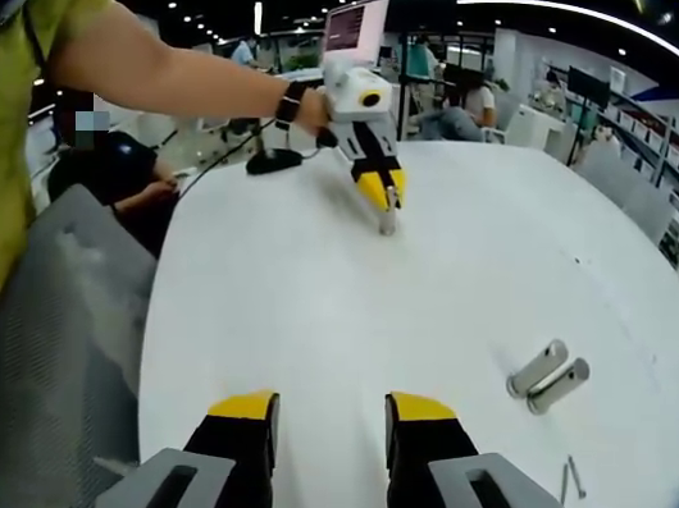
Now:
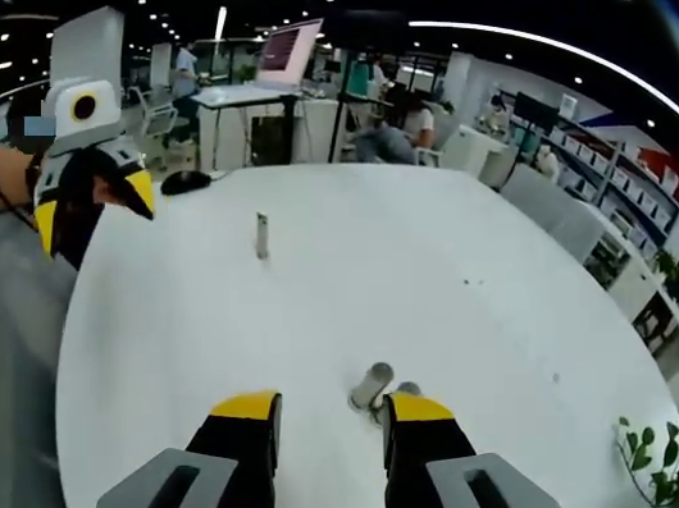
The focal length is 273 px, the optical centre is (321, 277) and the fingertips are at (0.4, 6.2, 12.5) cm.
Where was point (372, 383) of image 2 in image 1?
[544, 363]
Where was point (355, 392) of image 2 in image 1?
[515, 377]
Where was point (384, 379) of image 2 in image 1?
[559, 358]
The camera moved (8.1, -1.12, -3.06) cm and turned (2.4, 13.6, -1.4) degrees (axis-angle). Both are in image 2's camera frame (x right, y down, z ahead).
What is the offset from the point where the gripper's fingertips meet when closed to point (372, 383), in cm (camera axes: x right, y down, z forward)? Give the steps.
Same point in image 1: (544, 363)
Lens distortion: too large to triangulate
Estimated depth ≈ 19.6 cm
Right of the camera ≈ 3.9 cm
Down from the camera ≈ 8.2 cm
From the fingertips = (right, down, depth) - fingertips = (3.9, 8.2, 19.6) - (0.4, 6.2, 12.5) = (3.5, 2.0, 7.1) cm
Is that point where the fingertips would close? no
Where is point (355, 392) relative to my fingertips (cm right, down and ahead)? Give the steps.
Same point in image 1: (515, 377)
Lens distortion: too large to triangulate
Estimated depth ≈ 23.0 cm
Right of the camera ≈ 3.0 cm
Down from the camera ≈ 10.5 cm
From the fingertips = (right, down, depth) - fingertips = (3.0, 10.5, 23.0) - (0.4, 6.2, 12.5) = (2.6, 4.3, 10.5) cm
Is that point where the fingertips would close? no
